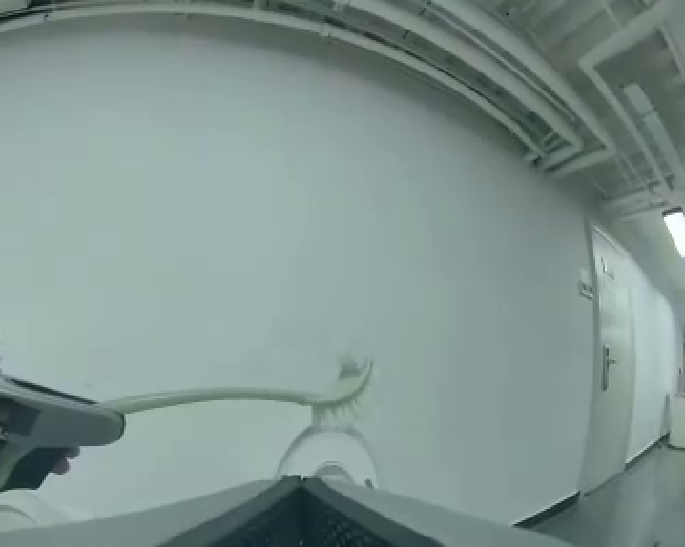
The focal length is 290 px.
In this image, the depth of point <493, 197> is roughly 143.2cm.
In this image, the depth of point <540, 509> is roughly 113.4cm.
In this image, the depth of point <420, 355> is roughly 100.7cm.
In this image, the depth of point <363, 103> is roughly 123.7cm.
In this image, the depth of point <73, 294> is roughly 61.2cm.
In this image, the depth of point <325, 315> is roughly 89.8cm.
